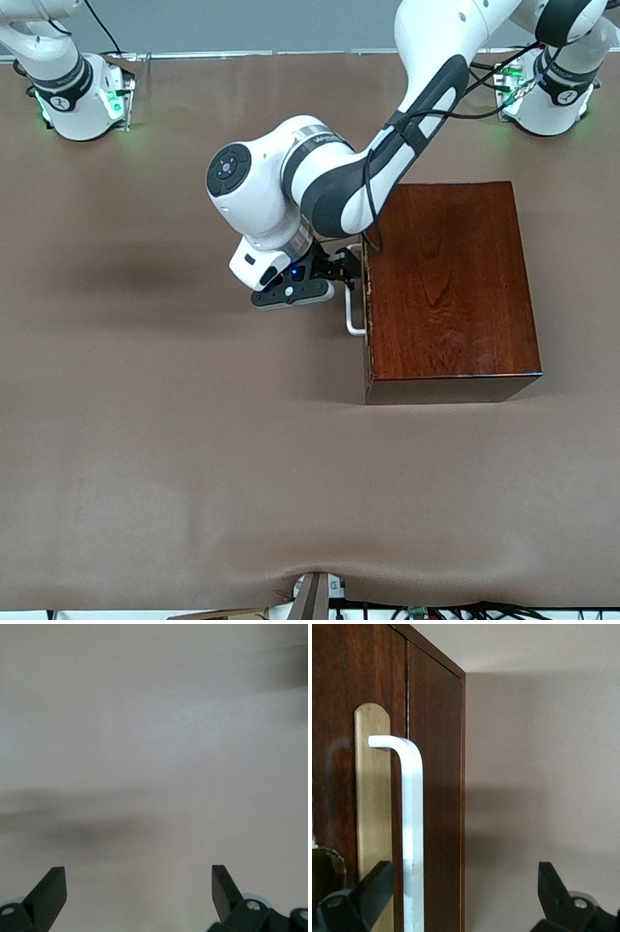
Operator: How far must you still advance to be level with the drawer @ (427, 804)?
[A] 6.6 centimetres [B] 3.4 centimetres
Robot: A
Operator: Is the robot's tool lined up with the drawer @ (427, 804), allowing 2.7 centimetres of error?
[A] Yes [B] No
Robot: B
